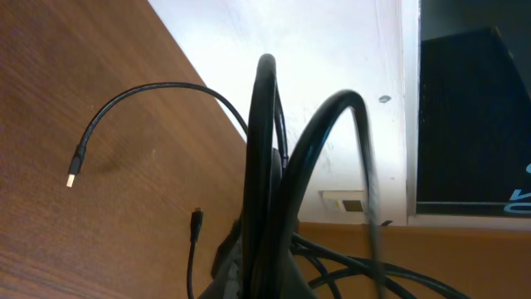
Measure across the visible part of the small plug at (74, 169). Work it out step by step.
Physical span ≈ 5.0 cm
Opposite edges: (69, 187), (81, 146)
Span in the image = √((81 - 69)² + (187 - 146)²) = 43 px
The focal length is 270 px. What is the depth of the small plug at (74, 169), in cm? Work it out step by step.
Depth = focal length · physical span / span in the image = 270 · 5.0 / 43 = 31.4 cm
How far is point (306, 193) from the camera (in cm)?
84.3
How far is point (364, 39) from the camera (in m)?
0.409
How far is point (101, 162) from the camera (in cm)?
34.7
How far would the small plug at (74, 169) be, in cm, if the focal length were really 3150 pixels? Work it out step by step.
Depth = focal length · physical span / span in the image = 3150 · 5.0 / 43 = 366.3 cm
